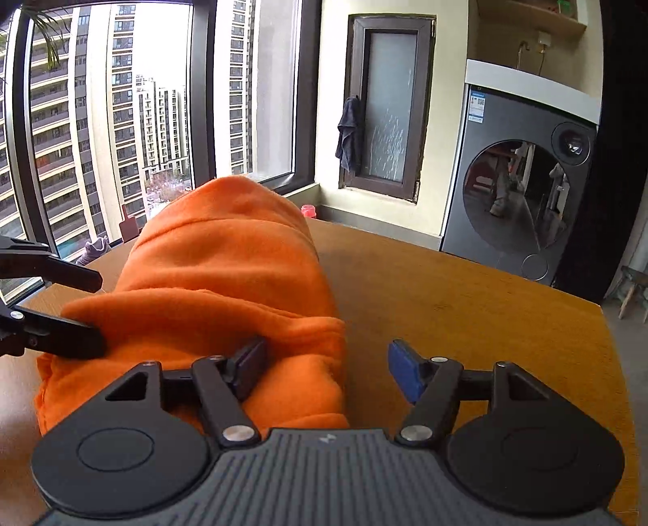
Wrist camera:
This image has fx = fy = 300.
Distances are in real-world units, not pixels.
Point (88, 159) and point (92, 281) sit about 86 cm from each other.
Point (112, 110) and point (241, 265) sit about 102 cm from each other.
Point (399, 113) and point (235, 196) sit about 137 cm from each other.
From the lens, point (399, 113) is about 132 cm away.
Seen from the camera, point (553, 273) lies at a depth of 117 cm.
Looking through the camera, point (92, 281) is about 22 cm away.
